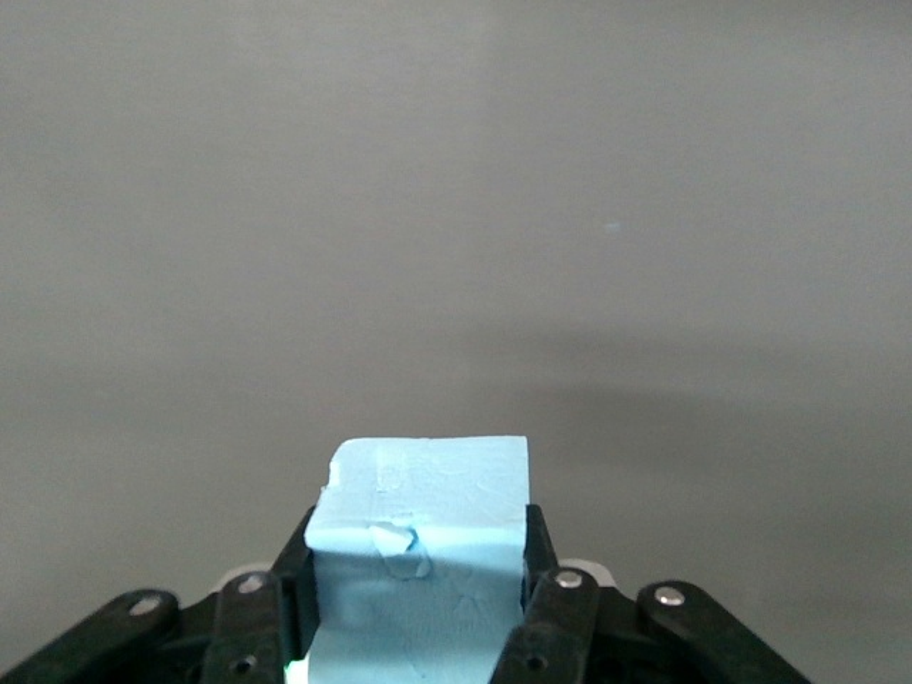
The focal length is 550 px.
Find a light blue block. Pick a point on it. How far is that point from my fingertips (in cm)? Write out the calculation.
Where the fingertips would meet: pixel (425, 557), depth ≈ 16.4 cm
Light blue block: pixel (416, 530), depth ≈ 12.9 cm
Forward = object depth - fingertip depth = 12.9 - 16.4 = -3.5 cm
Right of the fingertips ≈ 0.0 cm
Down from the fingertips ≈ -1.9 cm
Distance = √(forward² + right² + down²) = √((-3.5)² + 0.0² + (-1.9)²) = 4.0 cm
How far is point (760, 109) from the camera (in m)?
0.480
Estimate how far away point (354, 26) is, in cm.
46.7
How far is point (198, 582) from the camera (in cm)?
64.8
